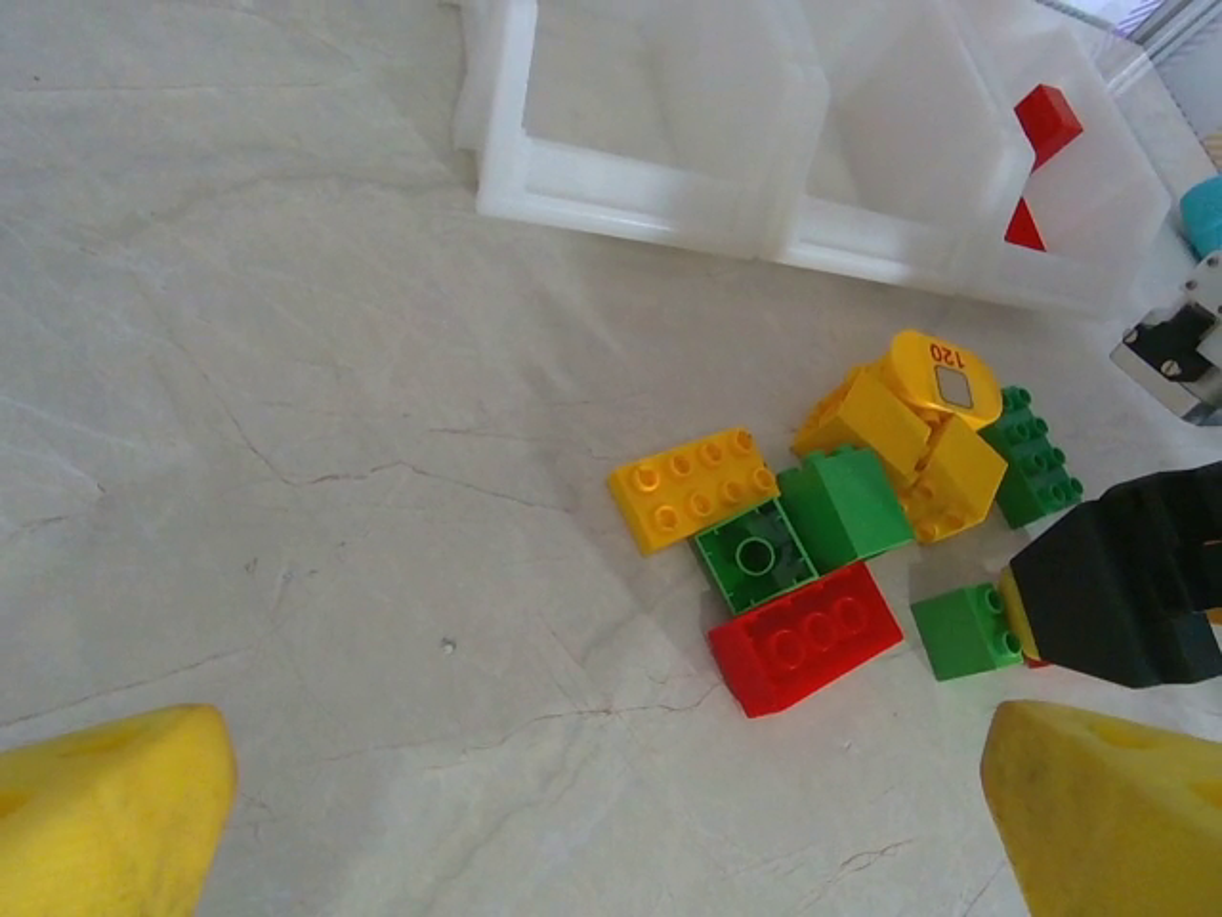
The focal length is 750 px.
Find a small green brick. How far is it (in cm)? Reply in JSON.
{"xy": [965, 635], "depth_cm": 28.3}
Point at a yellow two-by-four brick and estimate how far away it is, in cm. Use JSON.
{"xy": [697, 486], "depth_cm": 27.2}
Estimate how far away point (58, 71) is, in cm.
25.0
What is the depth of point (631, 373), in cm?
29.6
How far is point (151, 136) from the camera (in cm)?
25.4
